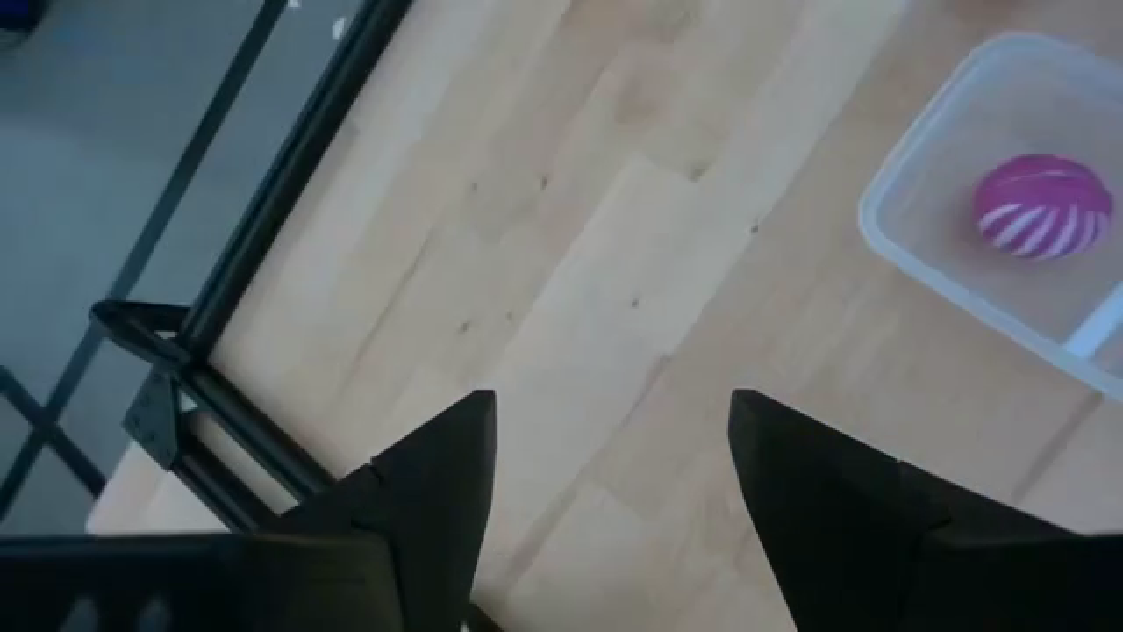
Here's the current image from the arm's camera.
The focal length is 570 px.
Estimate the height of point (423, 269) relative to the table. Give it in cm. about 0.0 centimeters
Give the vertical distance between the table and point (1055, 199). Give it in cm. about 5.0 centimeters
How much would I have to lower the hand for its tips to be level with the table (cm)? about 24.6 centimeters
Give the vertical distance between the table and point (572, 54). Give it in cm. about 0.0 centimeters
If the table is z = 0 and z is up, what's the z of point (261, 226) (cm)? about 1.7 centimeters
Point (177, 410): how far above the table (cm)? about 2.1 centimeters
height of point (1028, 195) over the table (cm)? about 4.8 centimeters
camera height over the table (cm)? about 35.5 centimeters
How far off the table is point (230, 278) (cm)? about 1.8 centimeters
